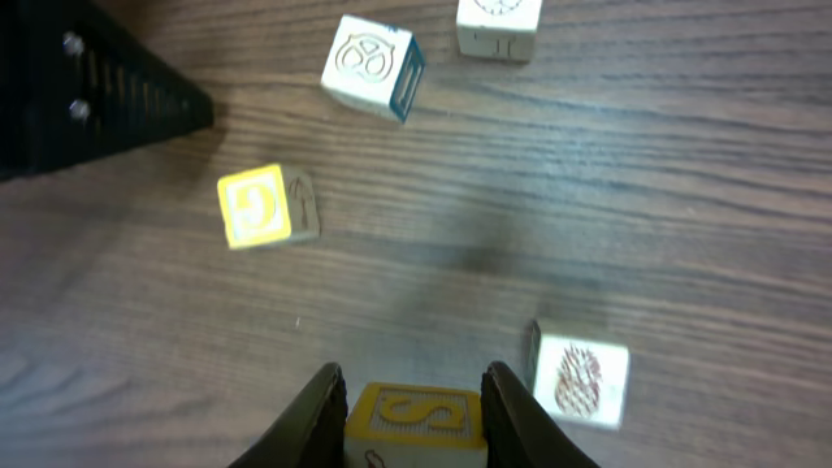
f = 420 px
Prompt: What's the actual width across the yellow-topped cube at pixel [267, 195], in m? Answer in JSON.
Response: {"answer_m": 0.039}

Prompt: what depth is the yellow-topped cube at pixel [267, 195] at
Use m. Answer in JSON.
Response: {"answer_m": 0.172}

